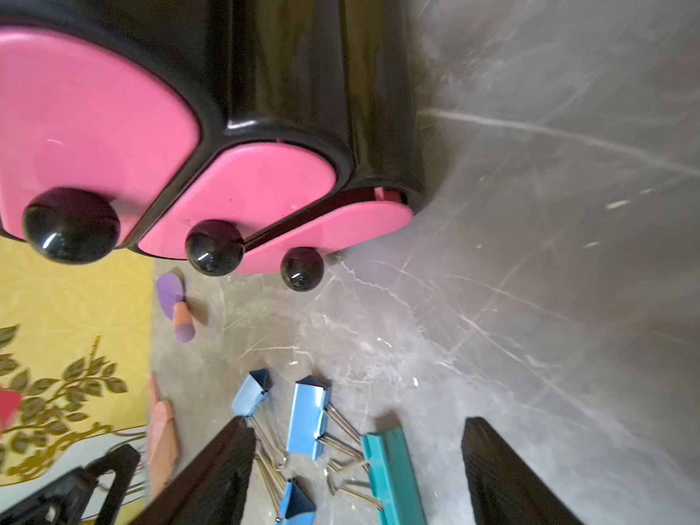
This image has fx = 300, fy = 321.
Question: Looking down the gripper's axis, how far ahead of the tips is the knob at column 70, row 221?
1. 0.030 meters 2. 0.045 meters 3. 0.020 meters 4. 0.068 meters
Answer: 2

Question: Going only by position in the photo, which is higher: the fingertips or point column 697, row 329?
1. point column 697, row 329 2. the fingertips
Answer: 1

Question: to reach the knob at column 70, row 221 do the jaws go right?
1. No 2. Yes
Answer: 1

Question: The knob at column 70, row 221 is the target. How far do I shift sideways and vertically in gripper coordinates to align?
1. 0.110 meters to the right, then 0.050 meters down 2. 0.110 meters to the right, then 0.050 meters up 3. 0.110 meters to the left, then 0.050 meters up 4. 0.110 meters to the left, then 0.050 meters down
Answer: 3

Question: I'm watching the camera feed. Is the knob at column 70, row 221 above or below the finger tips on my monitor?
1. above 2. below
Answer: 1

